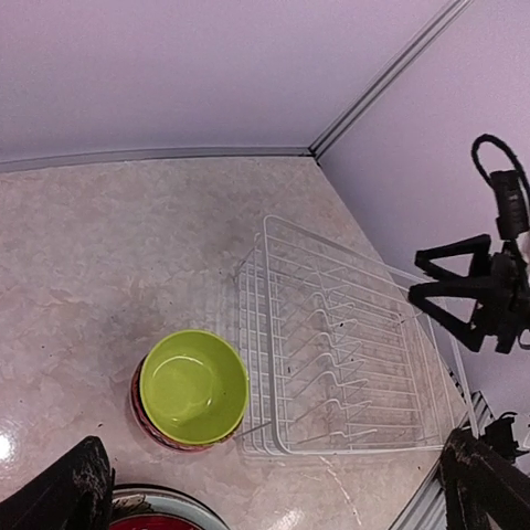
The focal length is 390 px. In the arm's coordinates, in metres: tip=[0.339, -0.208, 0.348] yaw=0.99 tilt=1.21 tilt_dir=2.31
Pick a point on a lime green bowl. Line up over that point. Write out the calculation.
Lime green bowl: pixel (193, 383)
Going straight down, the gripper lands at: (89, 497)
Error right in the image ≈ 0.084 m
Error up in the image ≈ 0.133 m
Image right, in the arm's axes = (cos(yaw), sin(yaw)) = (cos(0.99), sin(0.99)) = (0.549, 0.836)
Image up, in the arm's axes = (-sin(yaw), cos(yaw)) = (-0.836, 0.549)
Move = error right × image right + error up × image up = 0.084 × (0.549, 0.836) + 0.133 × (-0.836, 0.549) = (-0.065, 0.143) m
Target = tip + move = (0.339, -0.208) + (-0.065, 0.143) = (0.274, -0.065) m
Length of the move = √((-0.065)² + 0.143²) = 0.157 m
Lined up before the move (within 0.02 m)? 0.157 ≥ 0.02, so no
